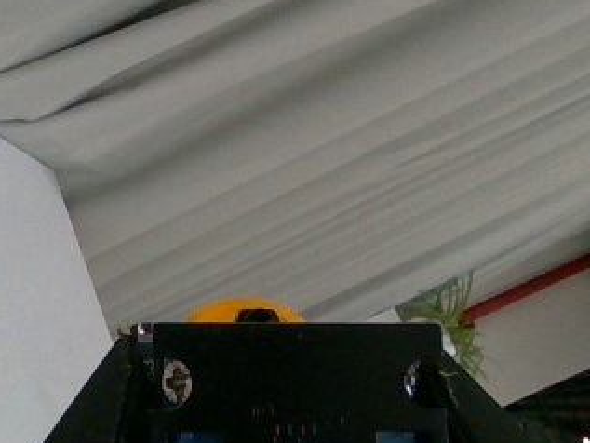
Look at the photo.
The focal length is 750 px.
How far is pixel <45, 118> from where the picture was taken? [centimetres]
82.8 centimetres
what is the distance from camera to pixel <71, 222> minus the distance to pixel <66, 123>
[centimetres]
21.5 centimetres
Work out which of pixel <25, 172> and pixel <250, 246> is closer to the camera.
Pixel <25, 172>
